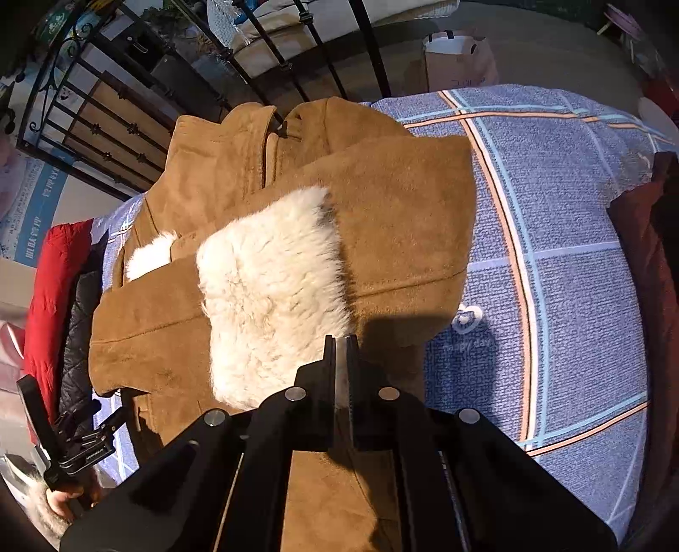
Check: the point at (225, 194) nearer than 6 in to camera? No.
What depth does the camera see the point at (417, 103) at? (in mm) 266 mm.
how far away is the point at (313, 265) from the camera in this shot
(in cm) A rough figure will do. 15 cm.
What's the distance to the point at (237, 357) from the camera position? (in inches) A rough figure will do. 6 in.
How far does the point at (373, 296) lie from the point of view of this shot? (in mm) 149 mm.
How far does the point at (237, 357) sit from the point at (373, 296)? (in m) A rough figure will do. 0.10 m.
